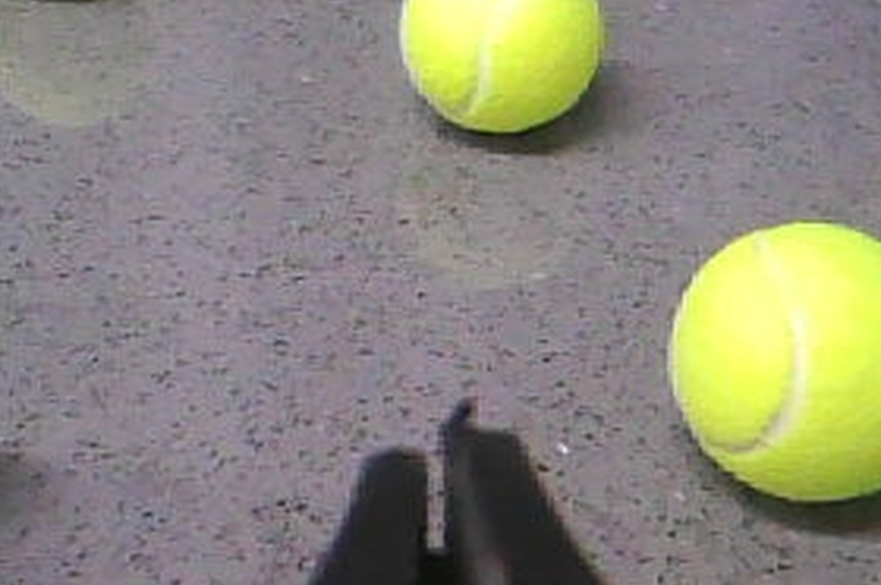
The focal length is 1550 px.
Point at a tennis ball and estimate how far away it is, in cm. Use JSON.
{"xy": [816, 356], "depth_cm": 35.3}
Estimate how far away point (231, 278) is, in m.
0.46
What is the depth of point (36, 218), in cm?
48.1
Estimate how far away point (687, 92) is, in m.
0.56
